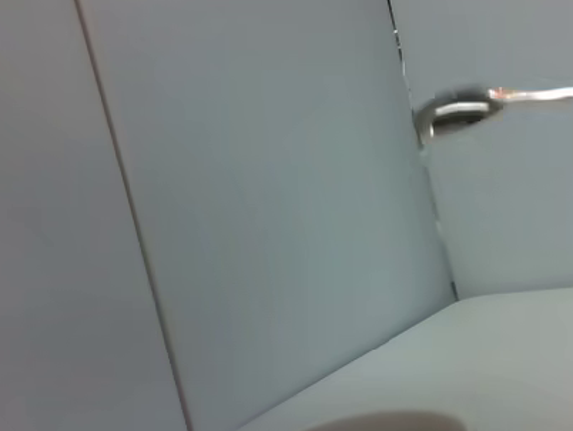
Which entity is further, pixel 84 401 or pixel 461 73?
pixel 461 73

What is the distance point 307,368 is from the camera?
677 mm

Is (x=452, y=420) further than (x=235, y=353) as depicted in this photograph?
No

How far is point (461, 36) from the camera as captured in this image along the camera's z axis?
0.79 meters

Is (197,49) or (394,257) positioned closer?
(197,49)

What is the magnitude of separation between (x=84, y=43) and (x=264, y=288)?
0.722 ft

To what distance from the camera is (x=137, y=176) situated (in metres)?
0.58

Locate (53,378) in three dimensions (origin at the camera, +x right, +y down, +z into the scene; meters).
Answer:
(-0.137, 0.096, 0.511)

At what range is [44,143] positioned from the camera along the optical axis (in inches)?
20.88

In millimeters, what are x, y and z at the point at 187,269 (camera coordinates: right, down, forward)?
(-69, 37, 600)

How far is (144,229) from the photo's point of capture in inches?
22.72

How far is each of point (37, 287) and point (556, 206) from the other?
467 millimetres

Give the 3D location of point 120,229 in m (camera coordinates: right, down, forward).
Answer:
(-0.107, 0.009, 0.562)

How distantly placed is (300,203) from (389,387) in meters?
0.17

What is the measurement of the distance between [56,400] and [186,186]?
175mm

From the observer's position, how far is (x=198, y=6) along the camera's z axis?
643mm

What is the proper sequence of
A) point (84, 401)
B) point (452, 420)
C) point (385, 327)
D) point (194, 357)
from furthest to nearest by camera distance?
point (385, 327) → point (194, 357) → point (84, 401) → point (452, 420)

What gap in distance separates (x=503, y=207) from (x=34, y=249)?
1.489 ft

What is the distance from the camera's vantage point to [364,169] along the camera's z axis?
0.77 metres

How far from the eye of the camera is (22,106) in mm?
522

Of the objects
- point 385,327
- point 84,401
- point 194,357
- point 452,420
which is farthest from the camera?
point 385,327

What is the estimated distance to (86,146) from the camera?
21.74 inches

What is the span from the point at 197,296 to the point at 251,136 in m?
0.14
